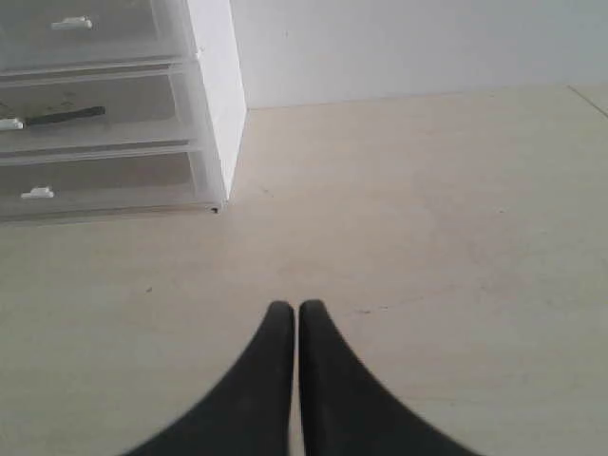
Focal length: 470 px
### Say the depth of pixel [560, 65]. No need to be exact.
64 centimeters

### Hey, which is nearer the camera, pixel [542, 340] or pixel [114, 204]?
pixel [542, 340]

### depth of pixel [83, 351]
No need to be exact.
34 centimeters

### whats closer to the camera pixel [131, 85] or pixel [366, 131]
pixel [131, 85]

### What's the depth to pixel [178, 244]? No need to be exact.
43 centimeters

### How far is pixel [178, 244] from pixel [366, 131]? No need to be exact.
28 centimeters

